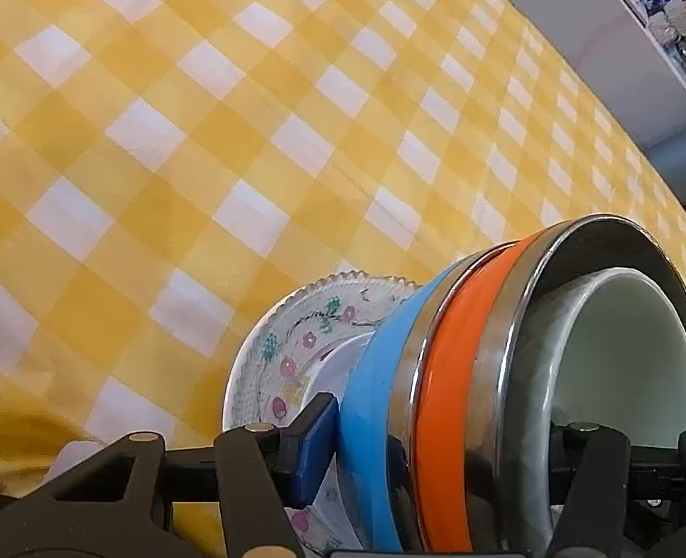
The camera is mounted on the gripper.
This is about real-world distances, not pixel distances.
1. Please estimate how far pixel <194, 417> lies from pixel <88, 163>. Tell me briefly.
Pixel <194, 417> and pixel <88, 163> are 10.8 cm apart.
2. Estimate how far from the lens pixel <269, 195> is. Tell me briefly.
The picture puts pixel <269, 195> at a depth of 24.1 cm.
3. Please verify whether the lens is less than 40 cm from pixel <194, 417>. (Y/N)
Y.
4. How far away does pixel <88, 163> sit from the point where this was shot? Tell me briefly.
The depth of pixel <88, 163> is 19.6 cm.
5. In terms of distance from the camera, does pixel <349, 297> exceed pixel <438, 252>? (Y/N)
N.
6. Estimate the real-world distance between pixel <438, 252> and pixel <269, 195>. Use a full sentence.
The real-world distance between pixel <438, 252> and pixel <269, 195> is approximately 10.3 cm.
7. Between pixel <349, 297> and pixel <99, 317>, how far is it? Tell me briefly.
The straight-line distance between pixel <99, 317> and pixel <349, 297> is 10.5 cm.
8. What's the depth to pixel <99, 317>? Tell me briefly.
The distance between the lens and pixel <99, 317> is 18.1 cm.
